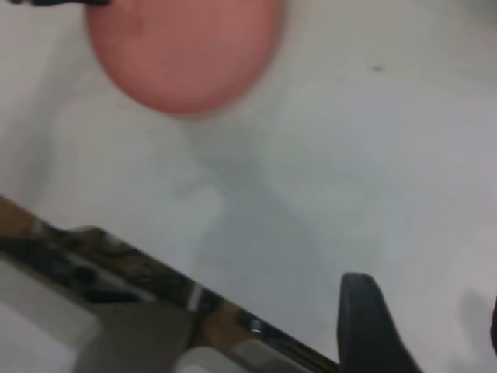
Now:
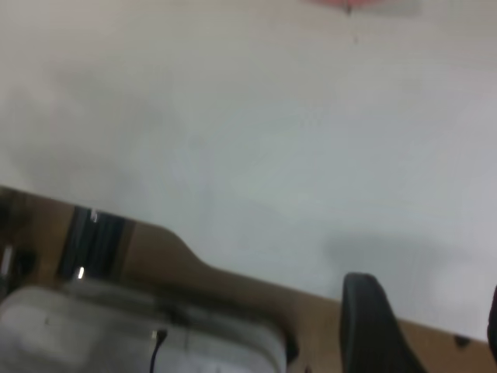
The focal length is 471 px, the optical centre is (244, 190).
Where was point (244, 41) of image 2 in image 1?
[480, 145]
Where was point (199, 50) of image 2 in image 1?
[415, 151]
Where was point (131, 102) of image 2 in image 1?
[323, 206]
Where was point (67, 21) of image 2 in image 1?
[267, 108]
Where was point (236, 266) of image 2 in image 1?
out of view
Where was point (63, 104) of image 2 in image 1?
[250, 197]
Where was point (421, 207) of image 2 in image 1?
out of view
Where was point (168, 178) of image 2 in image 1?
hidden
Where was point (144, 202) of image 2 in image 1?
[324, 329]
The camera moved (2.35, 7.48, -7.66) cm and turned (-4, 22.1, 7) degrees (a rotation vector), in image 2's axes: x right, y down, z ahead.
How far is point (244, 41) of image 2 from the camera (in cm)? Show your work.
Same point in image 1: (480, 145)
Lens distortion: small
Without the rotation = (480, 145) rotated by (4, -22.1, -7) degrees = (275, 102)
Shift in y = 102 − 41 = 61 px
Pixels from centre = 102 − 190 = -88 px
Depth = (focal length × move down − pixels from centre × move ahead) ÷ shift = (471 × 7.48 − (-88) × (-7.66)) ÷ 61 = (3523.08 − 674.08) ÷ 61 = 2849 ÷ 61 = 46.7 cm
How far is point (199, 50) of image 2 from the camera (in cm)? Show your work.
Same point in image 1: (415, 151)
Lens distortion: small
Without the rotation = (415, 151) rotated by (4, -22.1, -7) degrees = (220, 112)
Shift in y = 112 − 50 = 62 px
Pixels from centre = 112 − 190 = -78 px
Depth = (focal length × move down − pixels from centre × move ahead) ÷ shift = (471 × 7.48 − (-78) × (-7.66)) ÷ 62 = (3523.08 − 597.48) ÷ 62 = 2925.6 ÷ 62 = 47.2 cm
